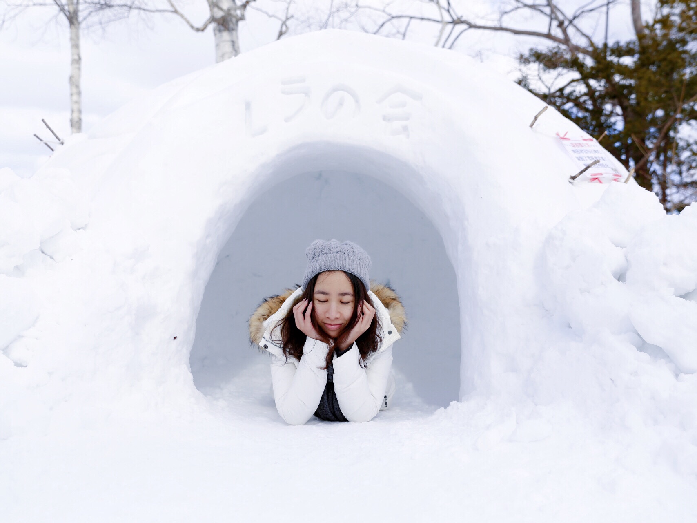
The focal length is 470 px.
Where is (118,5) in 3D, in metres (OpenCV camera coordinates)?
(-3.34, -3.71, 6.79)

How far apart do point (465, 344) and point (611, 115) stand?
6347 mm

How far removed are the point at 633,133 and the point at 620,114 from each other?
65 cm

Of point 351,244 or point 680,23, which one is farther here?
point 680,23

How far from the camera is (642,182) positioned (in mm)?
6395

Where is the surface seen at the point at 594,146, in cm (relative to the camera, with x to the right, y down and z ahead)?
(137, -64, 258)

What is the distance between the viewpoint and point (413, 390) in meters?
2.85

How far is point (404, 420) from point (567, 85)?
6.76 m

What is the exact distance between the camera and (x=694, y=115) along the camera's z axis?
609 cm

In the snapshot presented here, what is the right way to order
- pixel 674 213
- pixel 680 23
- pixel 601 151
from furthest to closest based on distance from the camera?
pixel 680 23, pixel 601 151, pixel 674 213

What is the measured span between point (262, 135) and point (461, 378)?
132cm

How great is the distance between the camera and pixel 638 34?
6416 mm

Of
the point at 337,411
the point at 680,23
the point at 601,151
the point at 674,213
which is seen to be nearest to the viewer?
the point at 674,213

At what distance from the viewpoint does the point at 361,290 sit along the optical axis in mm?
1763

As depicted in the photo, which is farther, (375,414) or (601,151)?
(601,151)

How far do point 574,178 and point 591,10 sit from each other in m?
7.39

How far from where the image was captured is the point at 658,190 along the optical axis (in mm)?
6257

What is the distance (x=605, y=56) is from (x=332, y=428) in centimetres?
713

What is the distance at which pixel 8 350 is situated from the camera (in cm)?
131

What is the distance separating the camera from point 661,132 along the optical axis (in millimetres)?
6020

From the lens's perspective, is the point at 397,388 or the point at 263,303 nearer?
the point at 263,303

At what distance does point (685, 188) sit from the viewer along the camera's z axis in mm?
6013

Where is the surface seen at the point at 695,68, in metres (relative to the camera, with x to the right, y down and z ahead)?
(4.52, -2.50, 6.02)
